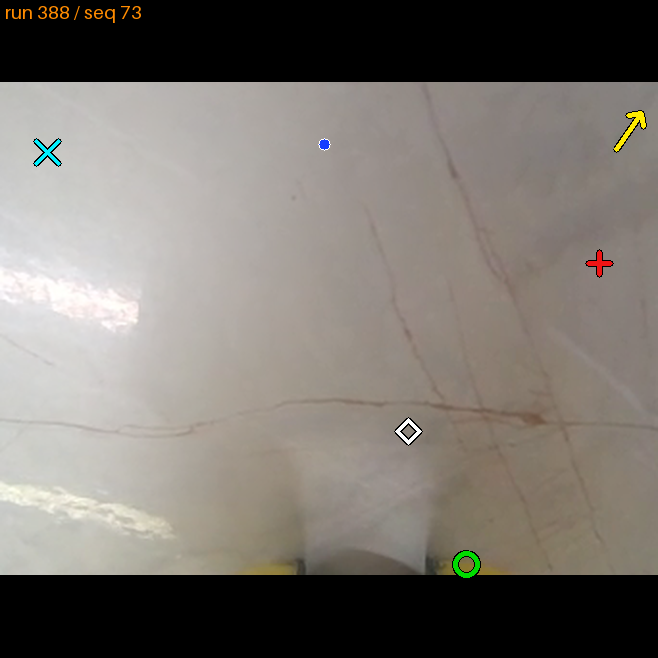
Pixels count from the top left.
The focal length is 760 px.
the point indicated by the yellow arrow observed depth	62mm.
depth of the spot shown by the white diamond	80mm.
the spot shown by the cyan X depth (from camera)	66mm.
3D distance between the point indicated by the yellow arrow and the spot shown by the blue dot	27mm.
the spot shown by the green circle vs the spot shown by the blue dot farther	The spot shown by the green circle.
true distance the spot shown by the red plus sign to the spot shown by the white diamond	26mm.
